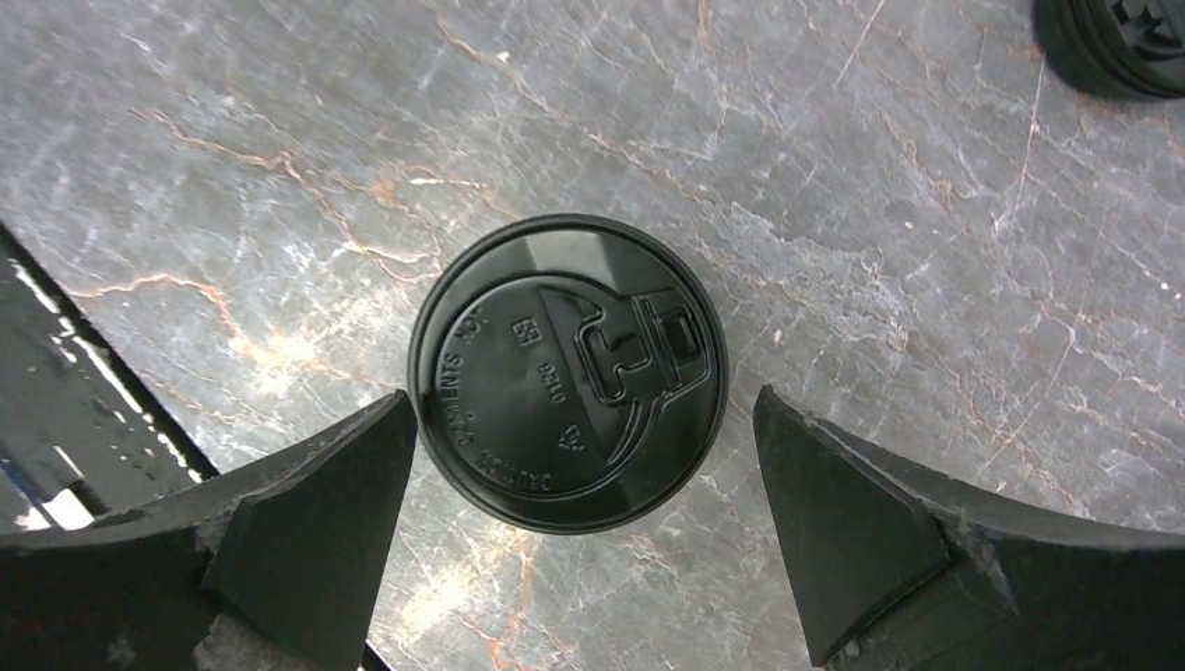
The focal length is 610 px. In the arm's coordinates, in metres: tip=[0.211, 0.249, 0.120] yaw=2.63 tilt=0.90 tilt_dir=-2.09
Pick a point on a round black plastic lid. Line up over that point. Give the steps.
Round black plastic lid: pixel (569, 359)
Where the gripper would land: (583, 402)
Error right in the image ≈ -0.004 m
Error up in the image ≈ 0.011 m
Image right, in the arm's axes = (cos(yaw), sin(yaw)) = (cos(2.63), sin(2.63)) = (-0.872, 0.490)
Image up, in the arm's axes = (-sin(yaw), cos(yaw)) = (-0.490, -0.872)
Move = error right * image right + error up * image up = -0.004 * (-0.872, 0.490) + 0.011 * (-0.490, -0.872) = (-0.002, -0.012) m
Goal = tip + move = (0.211, 0.249) + (-0.002, -0.012) = (0.209, 0.237) m
Length of the move = sqrt((-0.002)^2 + (-0.012)^2) = 0.012 m
Lined up before moving (within 0.02 m)? 0.012 < 0.02, so yes
